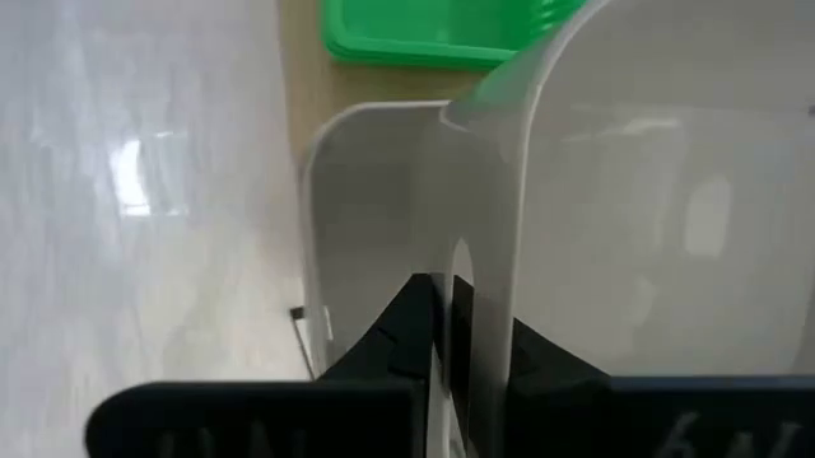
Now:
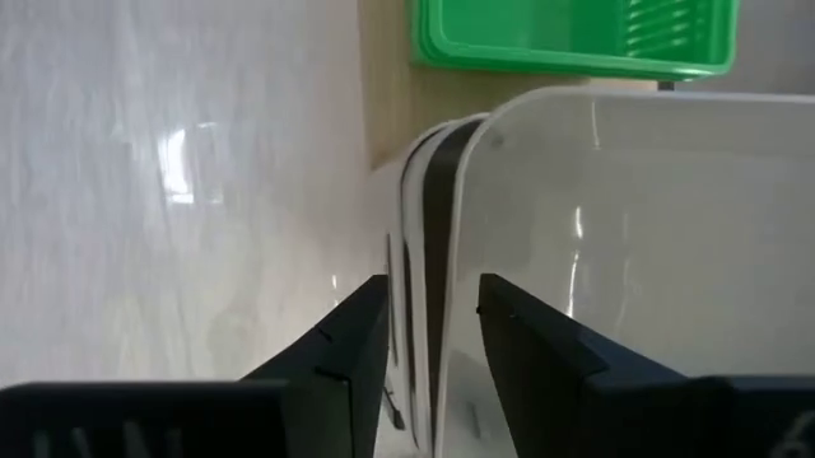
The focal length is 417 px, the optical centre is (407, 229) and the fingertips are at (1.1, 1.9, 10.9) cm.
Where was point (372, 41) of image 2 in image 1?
[296, 40]
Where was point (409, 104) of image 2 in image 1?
[330, 102]
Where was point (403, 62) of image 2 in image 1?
[323, 60]
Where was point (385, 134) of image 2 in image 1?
[309, 133]
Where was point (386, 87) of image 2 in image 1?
[310, 85]
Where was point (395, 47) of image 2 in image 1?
[316, 45]
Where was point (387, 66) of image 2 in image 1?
[311, 65]
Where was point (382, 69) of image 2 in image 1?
[306, 68]
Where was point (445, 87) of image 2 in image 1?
[366, 84]
